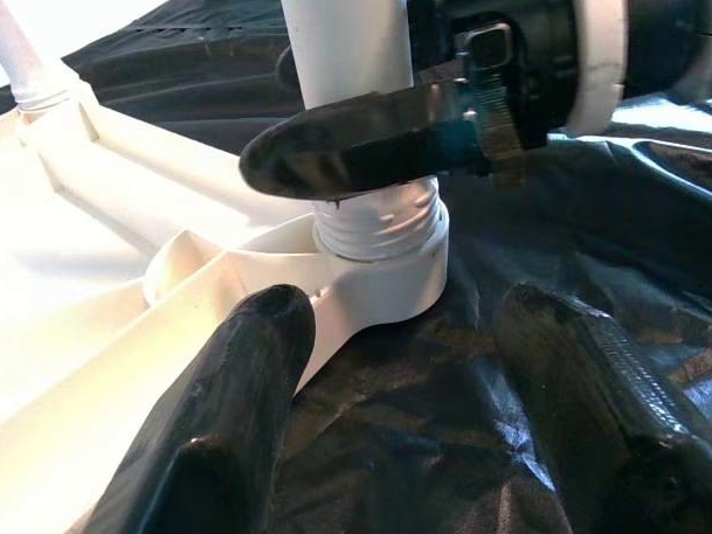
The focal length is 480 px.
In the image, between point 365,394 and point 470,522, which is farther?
point 365,394

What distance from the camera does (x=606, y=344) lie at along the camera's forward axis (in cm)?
6.8

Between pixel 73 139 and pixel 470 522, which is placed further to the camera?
pixel 73 139

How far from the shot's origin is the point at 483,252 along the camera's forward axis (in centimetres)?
19.3

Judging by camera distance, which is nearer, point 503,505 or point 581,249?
point 503,505

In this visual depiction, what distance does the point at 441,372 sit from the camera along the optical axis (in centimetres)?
15.6

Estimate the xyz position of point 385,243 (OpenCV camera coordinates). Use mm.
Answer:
(9, -7, 148)

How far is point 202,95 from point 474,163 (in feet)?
0.998

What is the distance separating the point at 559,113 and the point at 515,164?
1.9 cm

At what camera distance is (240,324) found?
0.258 feet

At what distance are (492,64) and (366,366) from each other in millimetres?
102

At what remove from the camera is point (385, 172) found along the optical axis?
0.115 metres

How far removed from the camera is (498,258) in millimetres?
190

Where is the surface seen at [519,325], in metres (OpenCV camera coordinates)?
(0.031, 0.011, 0.089)

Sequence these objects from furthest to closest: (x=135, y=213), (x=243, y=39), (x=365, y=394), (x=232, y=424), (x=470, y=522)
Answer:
(x=243, y=39) → (x=135, y=213) → (x=365, y=394) → (x=470, y=522) → (x=232, y=424)

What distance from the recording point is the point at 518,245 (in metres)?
0.193

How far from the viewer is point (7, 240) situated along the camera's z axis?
0.864 ft

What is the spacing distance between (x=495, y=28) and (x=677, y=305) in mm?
115

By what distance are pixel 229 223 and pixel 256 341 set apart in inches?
5.76

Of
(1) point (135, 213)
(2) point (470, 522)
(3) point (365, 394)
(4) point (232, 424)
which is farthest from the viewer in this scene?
(1) point (135, 213)

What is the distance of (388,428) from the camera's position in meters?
0.144

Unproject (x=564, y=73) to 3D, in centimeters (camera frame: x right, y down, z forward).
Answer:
(4.9, -4.6, 11.0)

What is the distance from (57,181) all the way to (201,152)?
127 mm
